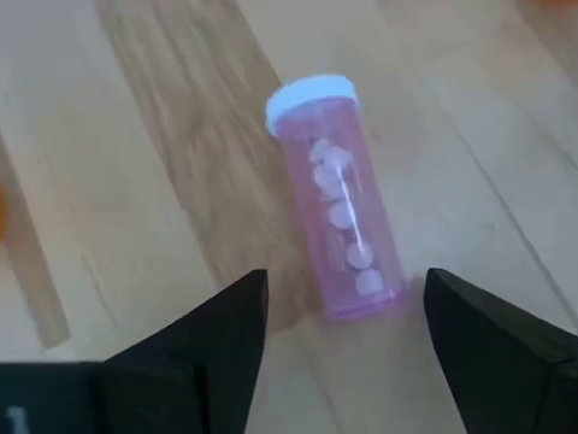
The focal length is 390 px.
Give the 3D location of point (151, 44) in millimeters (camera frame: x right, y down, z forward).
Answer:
(-46, -58, 133)

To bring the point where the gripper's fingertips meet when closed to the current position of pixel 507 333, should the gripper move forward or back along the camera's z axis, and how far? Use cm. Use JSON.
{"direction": "back", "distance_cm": 4.3}

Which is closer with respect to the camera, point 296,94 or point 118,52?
point 296,94

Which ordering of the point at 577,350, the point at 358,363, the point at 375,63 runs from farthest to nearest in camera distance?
the point at 375,63 → the point at 358,363 → the point at 577,350

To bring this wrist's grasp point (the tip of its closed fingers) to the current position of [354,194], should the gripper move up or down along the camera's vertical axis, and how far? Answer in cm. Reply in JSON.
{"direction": "up", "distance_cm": 2.5}

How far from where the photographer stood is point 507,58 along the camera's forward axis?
4.78 inches

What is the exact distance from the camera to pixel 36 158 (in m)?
0.127

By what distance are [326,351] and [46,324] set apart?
8.0cm

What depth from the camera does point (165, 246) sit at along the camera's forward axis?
11.7cm

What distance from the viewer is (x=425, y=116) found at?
0.119 meters

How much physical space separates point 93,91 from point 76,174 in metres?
0.029

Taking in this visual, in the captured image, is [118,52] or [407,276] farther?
[118,52]

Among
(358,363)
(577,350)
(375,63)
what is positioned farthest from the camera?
(375,63)

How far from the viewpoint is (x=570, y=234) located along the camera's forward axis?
0.352 feet

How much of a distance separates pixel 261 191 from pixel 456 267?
6.1 cm

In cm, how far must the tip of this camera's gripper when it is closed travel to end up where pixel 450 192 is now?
4.1

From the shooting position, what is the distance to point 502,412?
6.7cm

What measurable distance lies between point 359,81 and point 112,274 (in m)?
0.096

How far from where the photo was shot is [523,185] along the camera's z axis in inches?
4.40

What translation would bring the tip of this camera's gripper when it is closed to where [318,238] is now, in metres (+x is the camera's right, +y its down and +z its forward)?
(-0.008, -0.013, 0.002)

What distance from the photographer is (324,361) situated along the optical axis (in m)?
0.106

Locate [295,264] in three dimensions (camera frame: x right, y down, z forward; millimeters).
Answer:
(2, 14, 112)

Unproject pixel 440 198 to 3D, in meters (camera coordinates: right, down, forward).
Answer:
(0.045, -0.006, 0.113)

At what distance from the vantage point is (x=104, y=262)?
11.7 centimetres

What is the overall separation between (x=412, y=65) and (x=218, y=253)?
0.279ft

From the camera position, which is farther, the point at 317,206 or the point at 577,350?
the point at 317,206

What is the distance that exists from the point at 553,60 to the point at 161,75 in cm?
12.7
